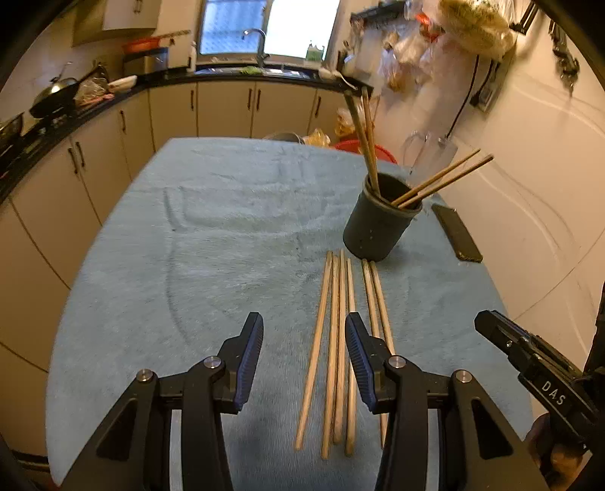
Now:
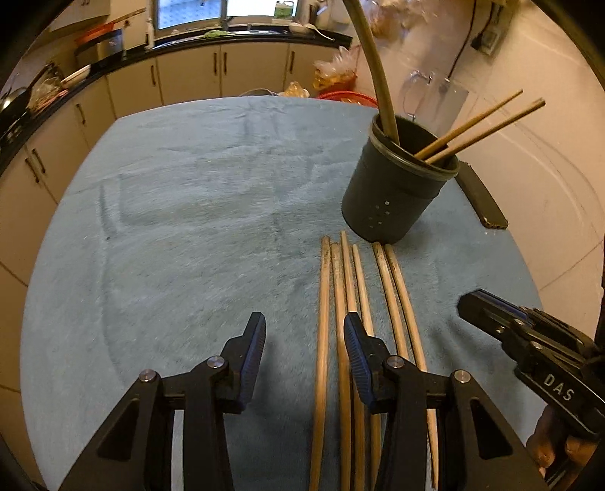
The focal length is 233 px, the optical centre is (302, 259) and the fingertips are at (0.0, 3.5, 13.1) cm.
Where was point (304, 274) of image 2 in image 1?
[313, 272]
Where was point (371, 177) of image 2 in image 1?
[363, 214]
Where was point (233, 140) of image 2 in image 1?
[270, 178]
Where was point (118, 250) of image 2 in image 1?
[183, 239]
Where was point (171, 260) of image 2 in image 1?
[224, 251]
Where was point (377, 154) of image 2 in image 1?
[366, 200]
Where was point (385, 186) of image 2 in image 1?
[371, 220]
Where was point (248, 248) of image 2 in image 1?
[278, 251]
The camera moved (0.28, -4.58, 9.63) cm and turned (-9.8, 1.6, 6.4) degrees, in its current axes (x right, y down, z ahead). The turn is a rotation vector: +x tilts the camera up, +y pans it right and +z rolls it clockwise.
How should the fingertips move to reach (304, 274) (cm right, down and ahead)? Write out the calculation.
In image 1: (313, 272)
Lens distortion: small
With the camera's turn undone = (313, 272) rotated by (9.8, -1.6, -6.4) degrees = (306, 231)
Parallax in y = 231 - 274 = -43 px
Pixels from centre = 231 - 259 = -28 px
Depth = (focal length * move down - pixels from centre * move ahead) / parallax = (233 * (-4.58) - (-28) * 9.63) / (-43) = (-1067.14 - (-269.64)) / (-43) = -797.5 / (-43) = 18.5 cm
Right of the camera = (x - centre x) * depth / focal length = (304 - 302) * 18.5 / 233 = 0.2 cm
Down from the camera = (y - centre y) * depth / focal length = (274 - 259) * 18.5 / 233 = 1.2 cm
Offset = (right, down, depth) - fingertips = (0.2, 1.2, 18.5) - (0.0, 3.5, 13.1) = (0.2, -2.3, 5.4) cm
Between the fingers? no
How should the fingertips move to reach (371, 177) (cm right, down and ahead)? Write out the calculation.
In image 1: (363, 214)
Lens distortion: too large to triangulate
Estimated depth ≈ 16.8 cm
Right of the camera ≈ 5.4 cm
Down from the camera ≈ -6.4 cm
Offset = (right, down, depth) - fingertips = (5.4, -6.4, 16.8) - (0.0, 3.5, 13.1) = (5.4, -9.9, 3.7) cm
Between the fingers? no
